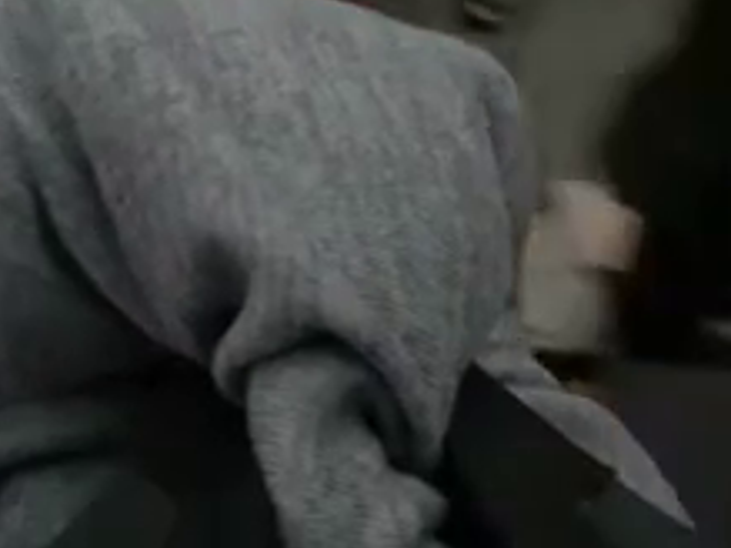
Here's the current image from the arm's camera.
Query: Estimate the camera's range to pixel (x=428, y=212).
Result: 9.4 cm
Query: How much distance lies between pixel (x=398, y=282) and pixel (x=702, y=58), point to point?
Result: 47.5 cm
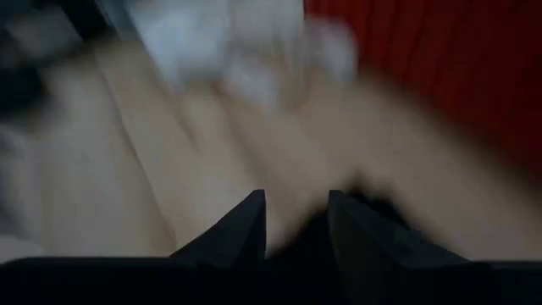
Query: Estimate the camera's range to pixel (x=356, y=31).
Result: 34.5 cm
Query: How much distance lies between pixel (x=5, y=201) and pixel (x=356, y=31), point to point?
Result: 51.1 cm
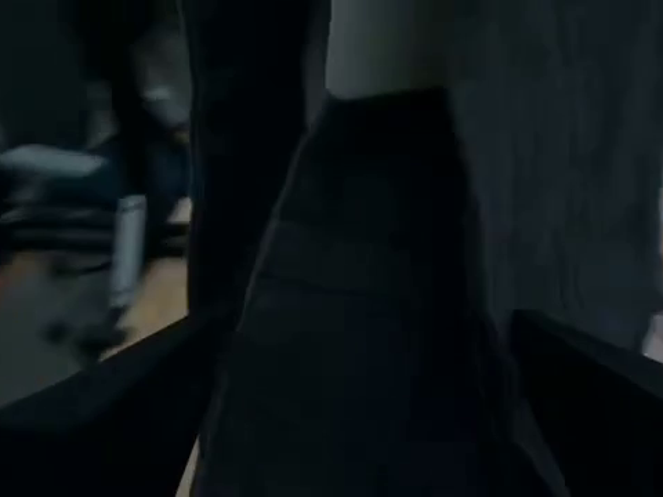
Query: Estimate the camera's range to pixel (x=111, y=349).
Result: 53.6 cm
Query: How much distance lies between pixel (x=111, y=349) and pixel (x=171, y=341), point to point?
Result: 52.4 cm
